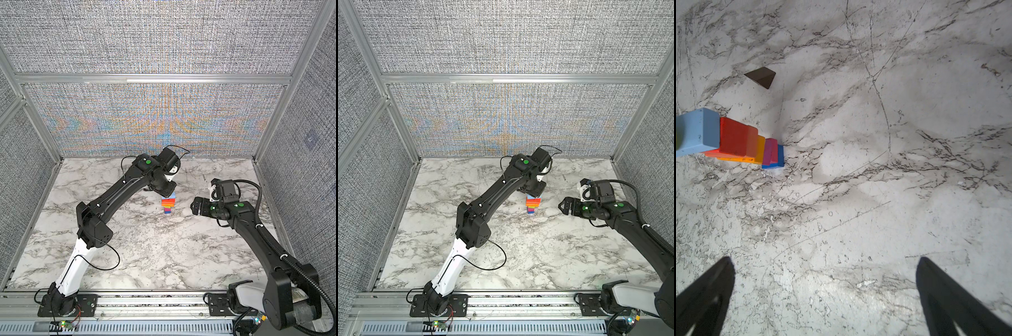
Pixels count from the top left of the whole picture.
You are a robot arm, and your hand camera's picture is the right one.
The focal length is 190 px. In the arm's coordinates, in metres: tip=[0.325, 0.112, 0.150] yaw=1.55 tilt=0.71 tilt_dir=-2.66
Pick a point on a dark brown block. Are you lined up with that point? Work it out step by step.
Dark brown block: at (761, 76)
Going straight down, the gripper lands at: (869, 223)
Offset right in the image ≈ -0.148 m
Offset up in the image ≈ 0.196 m
Image right, in the arm's axes = (cos(yaw), sin(yaw)) = (cos(1.55), sin(1.55)) = (0.021, 1.000)
Image up, in the arm's axes = (-sin(yaw), cos(yaw)) = (-1.000, 0.021)
Move = offset right * image right + offset up * image up = -0.148 * (0.021, 1.000) + 0.196 * (-1.000, 0.021) = (-0.199, -0.144) m
Goal = tip + move = (0.325, 0.112) + (-0.199, -0.144) = (0.126, -0.032) m
Distance to move = sqrt((-0.199)^2 + (-0.144)^2) = 0.246 m
Lined up (within 0.02 m)? 0.246 >= 0.02, so no
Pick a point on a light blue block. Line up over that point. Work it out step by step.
Light blue block: at (699, 134)
Going straight down, the gripper lands at: (869, 223)
Offset right in the image ≈ -0.105 m
Offset up in the image ≈ 0.078 m
Image right, in the arm's axes = (cos(yaw), sin(yaw)) = (cos(1.55), sin(1.55)) = (0.021, 1.000)
Image up, in the arm's axes = (-sin(yaw), cos(yaw)) = (-1.000, 0.021)
Move = offset right * image right + offset up * image up = -0.105 * (0.021, 1.000) + 0.078 * (-1.000, 0.021) = (-0.080, -0.103) m
Goal = tip + move = (0.325, 0.112) + (-0.080, -0.103) = (0.245, 0.009) m
Distance to move = sqrt((-0.080)^2 + (-0.103)^2) = 0.130 m
Lined up before the move (within 0.02 m)? 0.130 >= 0.02, so no
